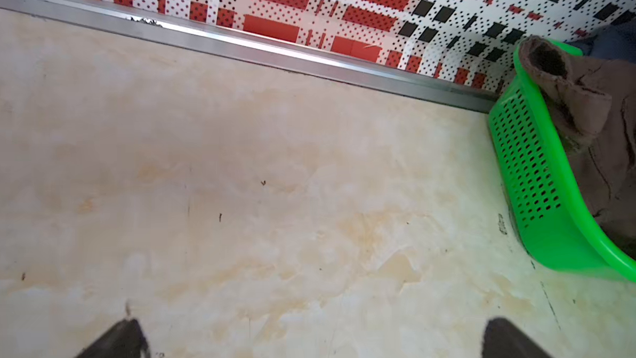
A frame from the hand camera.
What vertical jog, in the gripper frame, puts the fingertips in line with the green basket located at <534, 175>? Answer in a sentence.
The gripper's vertical error to the green basket located at <534, 175>, expressed in its own frame, is 0.110 metres down.
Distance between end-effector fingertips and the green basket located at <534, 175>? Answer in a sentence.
The separation between the fingertips and the green basket located at <534, 175> measures 0.352 metres.
